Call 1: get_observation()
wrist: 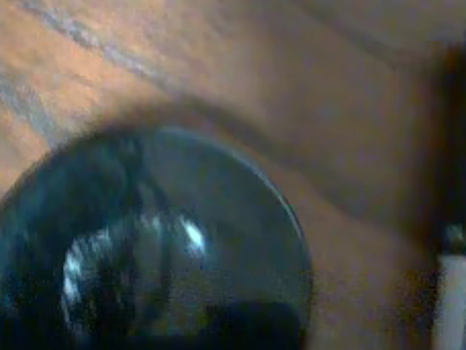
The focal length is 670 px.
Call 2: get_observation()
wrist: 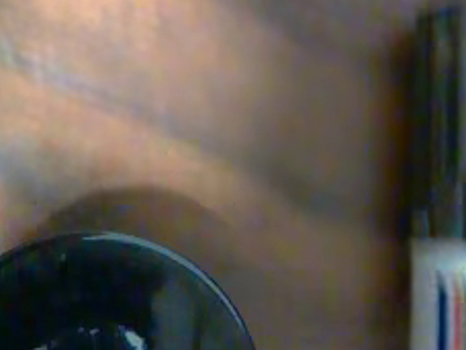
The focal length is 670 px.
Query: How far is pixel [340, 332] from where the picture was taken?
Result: 11.3 cm
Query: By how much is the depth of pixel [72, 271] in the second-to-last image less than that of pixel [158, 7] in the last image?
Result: 2.4 cm
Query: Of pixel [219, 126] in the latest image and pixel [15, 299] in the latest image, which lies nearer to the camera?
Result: pixel [15, 299] in the latest image
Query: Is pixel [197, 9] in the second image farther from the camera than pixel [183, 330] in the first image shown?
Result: yes
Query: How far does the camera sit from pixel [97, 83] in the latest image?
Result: 10.5 cm
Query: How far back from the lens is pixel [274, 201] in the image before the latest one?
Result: 9.5 cm
